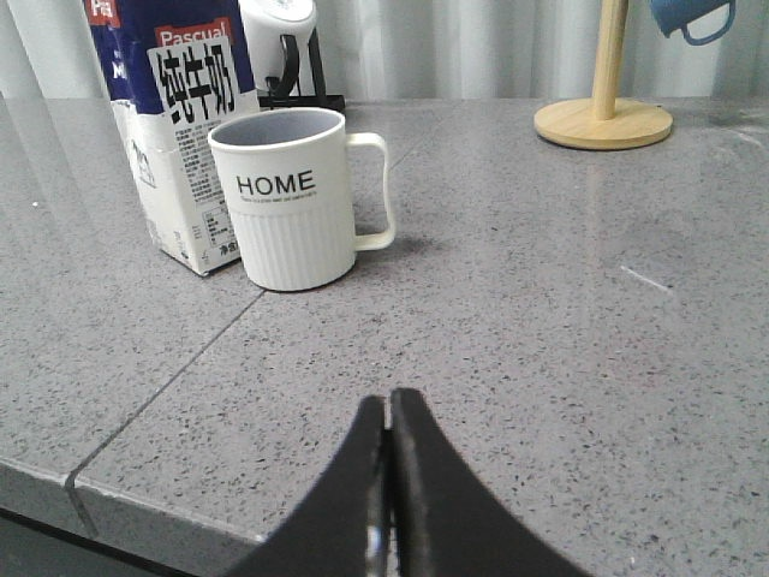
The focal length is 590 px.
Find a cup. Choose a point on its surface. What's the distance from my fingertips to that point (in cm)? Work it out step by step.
Where the fingertips would meet: pixel (396, 437), depth ≈ 11.7 cm
Cup: pixel (281, 159), depth ≈ 32.5 cm
Ahead = object depth − fingertip depth = 32.5 − 11.7 = 20.8 cm
Right of the fingertips ≈ -5.7 cm
Down from the fingertips ≈ -9.5 cm
Total distance = √(ahead² + right² + down²) = √(20.8² + (-5.7)² + (-9.5)²) = 23.6 cm
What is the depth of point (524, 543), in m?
0.066
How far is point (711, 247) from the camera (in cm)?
37.6
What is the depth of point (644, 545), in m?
0.207
